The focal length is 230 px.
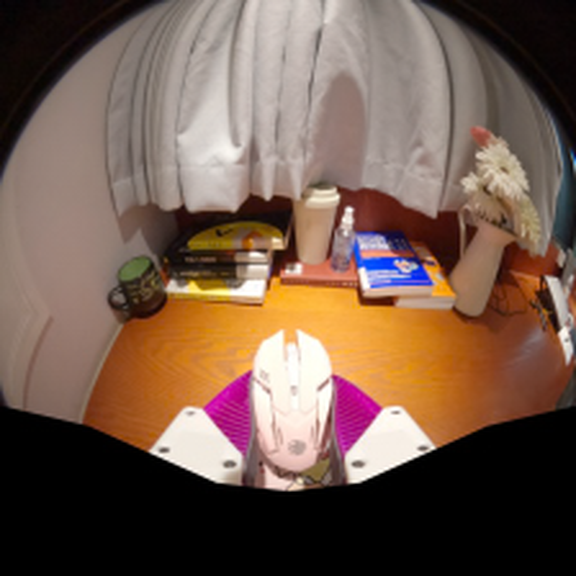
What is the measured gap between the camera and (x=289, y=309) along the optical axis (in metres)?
0.412

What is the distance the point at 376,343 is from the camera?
0.350 metres

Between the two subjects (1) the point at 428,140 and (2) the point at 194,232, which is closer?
(1) the point at 428,140

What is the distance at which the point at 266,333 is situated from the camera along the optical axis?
373mm

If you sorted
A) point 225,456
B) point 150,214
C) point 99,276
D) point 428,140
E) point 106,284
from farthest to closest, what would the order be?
point 150,214
point 106,284
point 99,276
point 428,140
point 225,456

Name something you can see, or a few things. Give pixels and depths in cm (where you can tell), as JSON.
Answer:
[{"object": "white container", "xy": [317, 225], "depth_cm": 40.6}, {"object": "white computer mouse", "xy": [291, 392]}, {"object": "green-lidded jar", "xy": [137, 284], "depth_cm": 34.2}, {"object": "wooden desk", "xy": [387, 348], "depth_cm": 34.1}]

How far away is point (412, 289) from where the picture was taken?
0.374m

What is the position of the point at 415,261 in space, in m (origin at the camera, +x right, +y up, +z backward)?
(0.272, 0.057, -0.427)

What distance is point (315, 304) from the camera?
42.1 centimetres

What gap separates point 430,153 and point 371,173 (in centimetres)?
16.9

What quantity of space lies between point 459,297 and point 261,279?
424 millimetres

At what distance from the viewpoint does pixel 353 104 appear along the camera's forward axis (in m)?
0.261

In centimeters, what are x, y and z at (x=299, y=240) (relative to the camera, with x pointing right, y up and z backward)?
(2.2, 9.5, -45.0)

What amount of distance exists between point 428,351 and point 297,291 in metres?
0.278

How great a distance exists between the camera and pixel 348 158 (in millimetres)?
360

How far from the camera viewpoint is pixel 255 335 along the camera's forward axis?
1.210ft

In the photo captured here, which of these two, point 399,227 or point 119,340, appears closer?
point 119,340

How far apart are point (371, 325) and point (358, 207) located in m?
0.284
